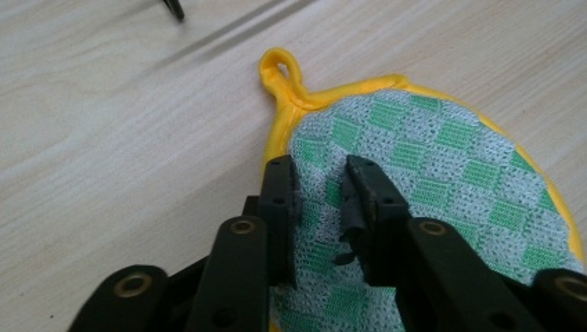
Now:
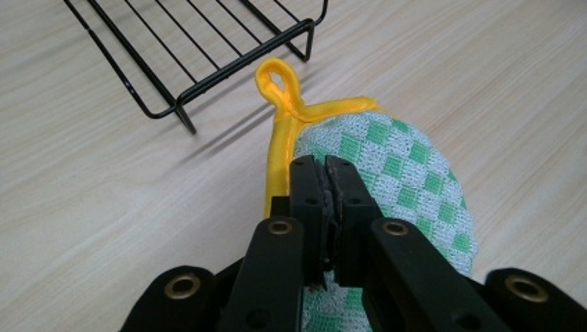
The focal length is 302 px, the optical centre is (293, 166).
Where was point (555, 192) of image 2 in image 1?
out of view
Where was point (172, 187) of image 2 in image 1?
[142, 103]
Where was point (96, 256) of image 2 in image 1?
[16, 201]
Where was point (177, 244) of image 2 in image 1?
[148, 193]
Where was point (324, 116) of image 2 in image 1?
moved
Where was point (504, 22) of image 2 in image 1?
out of view
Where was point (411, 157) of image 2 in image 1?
moved
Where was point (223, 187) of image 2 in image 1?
[223, 111]
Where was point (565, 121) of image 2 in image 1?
out of view
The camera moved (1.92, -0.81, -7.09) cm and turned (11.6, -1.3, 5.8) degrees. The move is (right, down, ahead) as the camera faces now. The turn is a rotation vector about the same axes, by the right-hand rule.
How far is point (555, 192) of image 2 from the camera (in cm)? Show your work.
In image 1: out of view, so can't triangulate
Depth ≈ 21.1 cm
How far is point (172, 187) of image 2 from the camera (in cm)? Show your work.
In image 1: (142, 103)
Lens distortion: small
With the camera's turn undone = (142, 103) rotated by (-11.6, 1.3, -5.8) degrees = (150, 180)
Disparity in x = 150 - 172 = -22 px
Pixels from centre = 150 - 293 = -143 px
Depth = (focal length · move right - pixels from centre · move ahead) / disparity = (302 · 1.92 - (-143) · (-7.09)) / (-22) = (579.84 - 1013.87) / (-22) = -434.03 / (-22) = 19.7 cm
